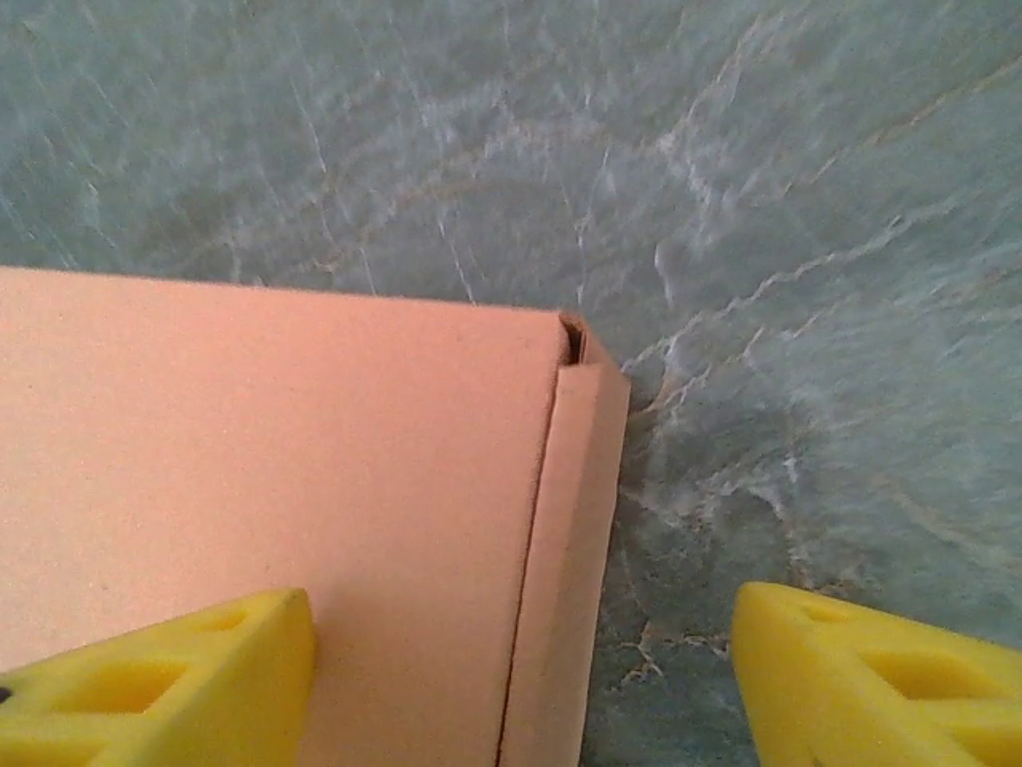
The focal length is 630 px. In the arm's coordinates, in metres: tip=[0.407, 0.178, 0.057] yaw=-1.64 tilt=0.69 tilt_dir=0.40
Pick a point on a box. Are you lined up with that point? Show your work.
Box: at (214, 443)
Spot straight below the gripper: (519, 613)
Offset right in the picture ≈ -0.054 m
Offset up in the picture ≈ 0.025 m
Picture right, in the arm's axes = (cos(yaw), sin(yaw)) = (cos(-1.64), sin(-1.64)) = (-0.069, -0.998)
Picture up, in the arm's axes = (-sin(yaw), cos(yaw)) = (0.998, -0.069)
Move = offset right × picture right + offset up × picture up = -0.054 × (-0.069, -0.998) + 0.025 × (0.998, -0.069) = (0.029, 0.052) m
New position = tip + move = (0.407, 0.178) + (0.029, 0.052) = (0.436, 0.230) m
Distance to move = √(0.029² + 0.052²) = 0.060 m
Lined up (within 0.02 m)? 0.060 ≥ 0.02, so no
